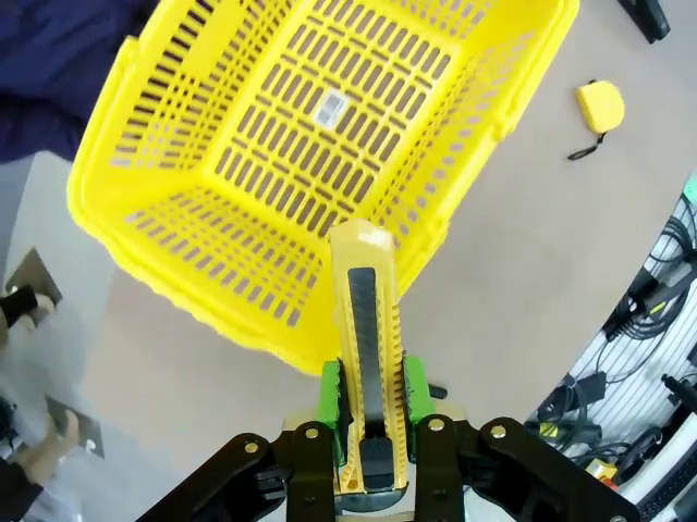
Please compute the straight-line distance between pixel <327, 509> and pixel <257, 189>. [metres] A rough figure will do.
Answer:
0.39 m
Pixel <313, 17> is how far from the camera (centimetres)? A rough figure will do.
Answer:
38 cm
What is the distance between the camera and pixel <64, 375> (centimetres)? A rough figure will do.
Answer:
158 cm
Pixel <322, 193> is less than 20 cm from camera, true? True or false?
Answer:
false
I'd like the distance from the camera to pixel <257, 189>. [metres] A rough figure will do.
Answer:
0.43 m
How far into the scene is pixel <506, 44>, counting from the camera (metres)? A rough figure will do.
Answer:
0.27 m
